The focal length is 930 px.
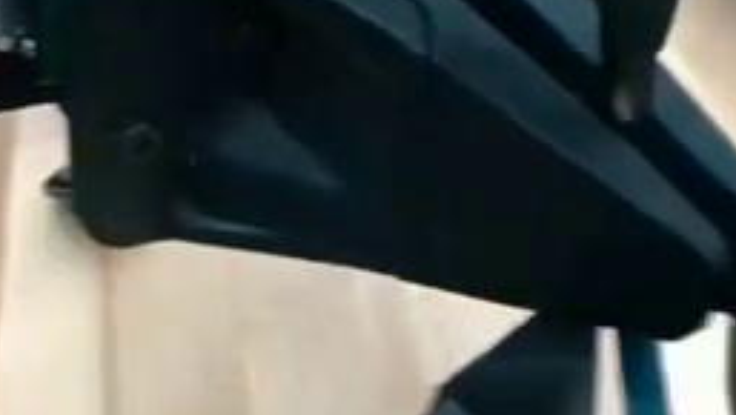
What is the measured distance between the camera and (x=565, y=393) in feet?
0.25

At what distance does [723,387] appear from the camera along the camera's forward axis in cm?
31.4

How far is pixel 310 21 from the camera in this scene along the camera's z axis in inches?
4.05

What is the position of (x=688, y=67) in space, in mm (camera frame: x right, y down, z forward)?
(157, -69, 435)

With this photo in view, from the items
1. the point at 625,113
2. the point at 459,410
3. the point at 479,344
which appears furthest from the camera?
the point at 479,344

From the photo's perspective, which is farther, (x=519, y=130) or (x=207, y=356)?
(x=207, y=356)

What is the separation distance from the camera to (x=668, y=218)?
0.09 m

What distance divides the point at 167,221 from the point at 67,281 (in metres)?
0.32

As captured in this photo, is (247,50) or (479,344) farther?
(479,344)

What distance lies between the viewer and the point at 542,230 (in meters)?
0.10

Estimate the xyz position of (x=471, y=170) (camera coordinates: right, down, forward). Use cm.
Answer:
(1.1, -0.4, 9.8)

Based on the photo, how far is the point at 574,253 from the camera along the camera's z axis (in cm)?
9.6

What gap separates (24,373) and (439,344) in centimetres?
16.3

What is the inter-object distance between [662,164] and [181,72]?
0.06 meters

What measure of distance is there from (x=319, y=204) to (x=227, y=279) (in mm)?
304

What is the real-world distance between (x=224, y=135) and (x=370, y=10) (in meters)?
0.03

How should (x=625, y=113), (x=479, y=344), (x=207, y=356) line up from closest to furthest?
1. (x=625, y=113)
2. (x=479, y=344)
3. (x=207, y=356)

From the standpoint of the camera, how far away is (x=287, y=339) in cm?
38.1

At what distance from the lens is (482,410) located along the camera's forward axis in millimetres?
73

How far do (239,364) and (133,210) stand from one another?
10.16 inches

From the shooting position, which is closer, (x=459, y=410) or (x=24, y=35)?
(x=459, y=410)

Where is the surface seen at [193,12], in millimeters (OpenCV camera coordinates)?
(-20, -23, 115)

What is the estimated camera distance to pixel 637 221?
9.2 centimetres
